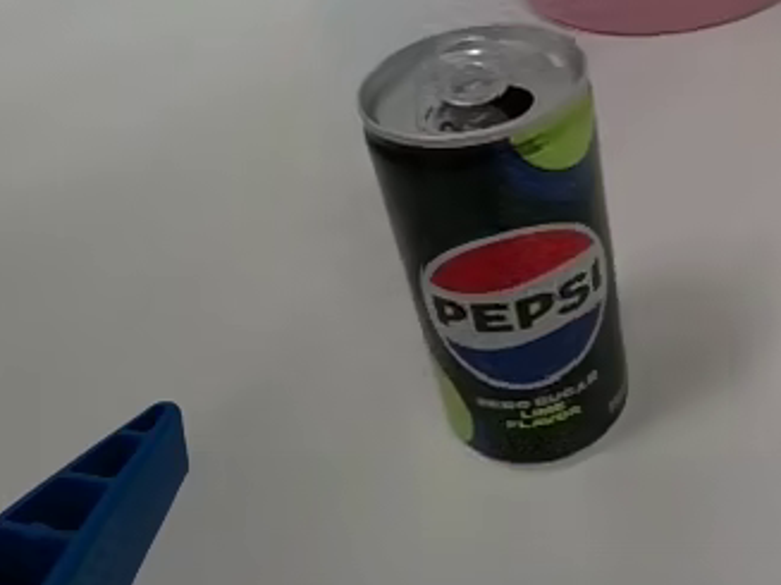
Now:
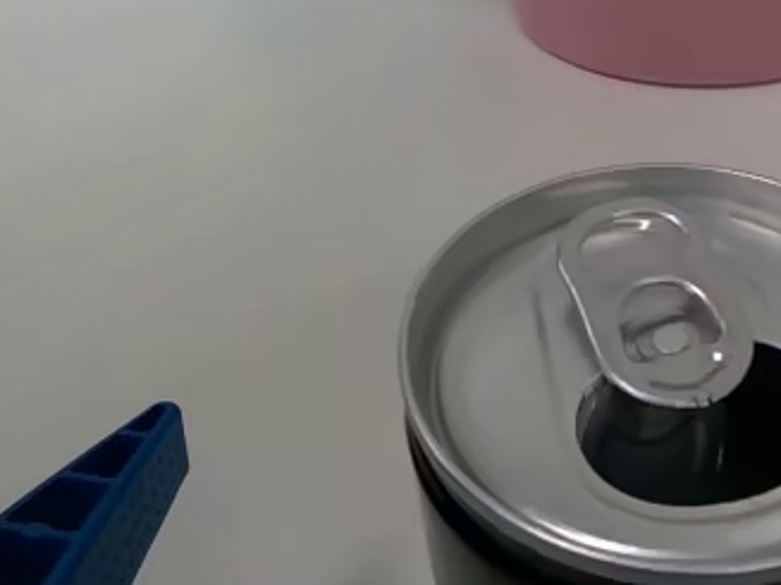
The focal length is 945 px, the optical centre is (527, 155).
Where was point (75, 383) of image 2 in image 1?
[216, 227]
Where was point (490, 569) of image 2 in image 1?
[388, 164]
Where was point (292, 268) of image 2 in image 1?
[352, 160]
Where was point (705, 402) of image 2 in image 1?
[481, 102]
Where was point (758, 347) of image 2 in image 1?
[509, 86]
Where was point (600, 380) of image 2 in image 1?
[440, 100]
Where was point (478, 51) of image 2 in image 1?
[491, 19]
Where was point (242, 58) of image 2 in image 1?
[321, 35]
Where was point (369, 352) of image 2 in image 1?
hidden
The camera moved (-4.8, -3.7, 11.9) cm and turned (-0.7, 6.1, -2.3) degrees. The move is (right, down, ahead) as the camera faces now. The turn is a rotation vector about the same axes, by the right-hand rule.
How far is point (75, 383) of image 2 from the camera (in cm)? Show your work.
Match in image 1: (216, 227)
Lens distortion: small
Corrected for the turn = (216, 227) rotated by (0.7, -6.1, 2.3) degrees = (98, 203)
Parallax in y = 203 - 383 = -180 px
Pixels from centre = 203 - 155 = 48 px
Depth = (focal length · move down - pixels from centre · move ahead) / parallax = (945 · (-3.7) - 48 · 11.9) / (-180) = (-3496.5 - 571.2) / (-180) = -4067.7 / (-180) = 22.6 cm
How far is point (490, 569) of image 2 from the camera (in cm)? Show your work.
Match in image 1: (388, 164)
Lens distortion: small
Corrected for the turn = (388, 164) rotated by (0.7, -6.1, 2.3) degrees = (283, 145)
Parallax in y = 145 - 569 = -424 px
Pixels from centre = 145 - 155 = -10 px
Depth = (focal length · move down - pixels from centre · move ahead) / parallax = (945 · (-3.7) - (-10) · 11.9) / (-424) = (-3496.5 - (-119)) / (-424) = -3377.5 / (-424) = 8.0 cm
